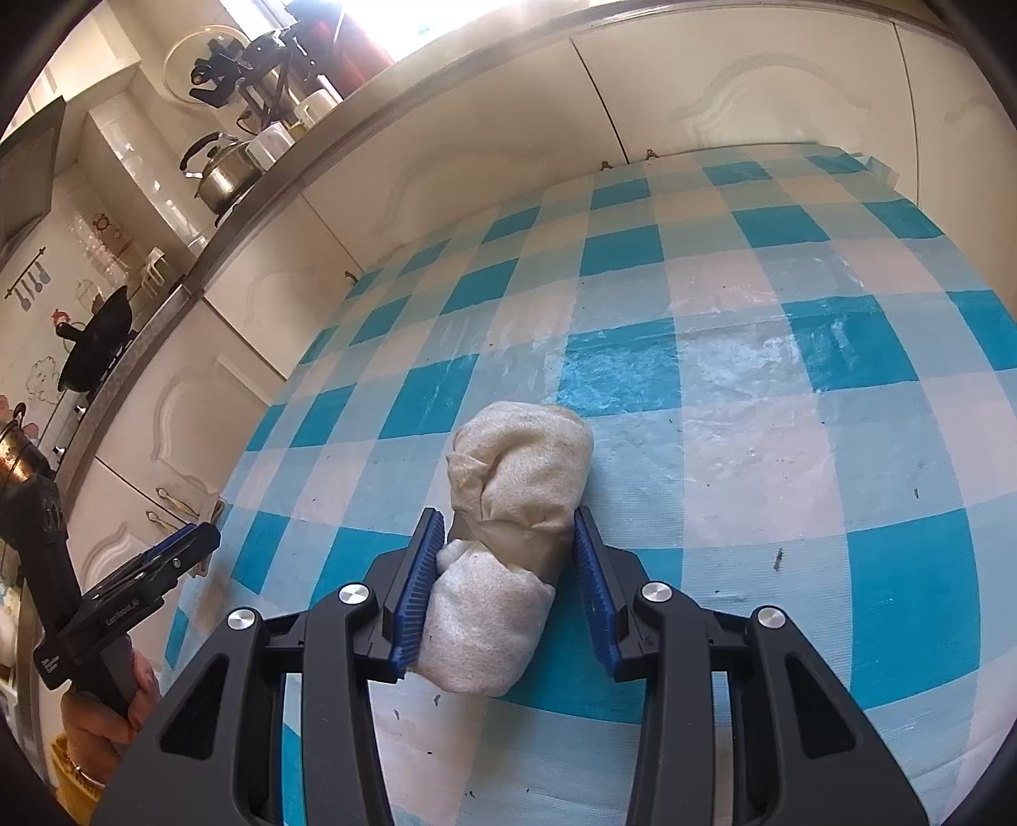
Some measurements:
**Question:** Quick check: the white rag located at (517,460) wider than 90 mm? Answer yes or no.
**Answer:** No

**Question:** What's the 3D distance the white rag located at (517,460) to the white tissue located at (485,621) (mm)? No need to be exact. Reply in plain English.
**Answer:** It's about 49 mm.

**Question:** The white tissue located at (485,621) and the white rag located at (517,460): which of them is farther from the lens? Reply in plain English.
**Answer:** My answer is the white rag.

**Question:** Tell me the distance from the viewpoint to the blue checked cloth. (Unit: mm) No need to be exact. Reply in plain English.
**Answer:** The blue checked cloth sits about 128 mm away.

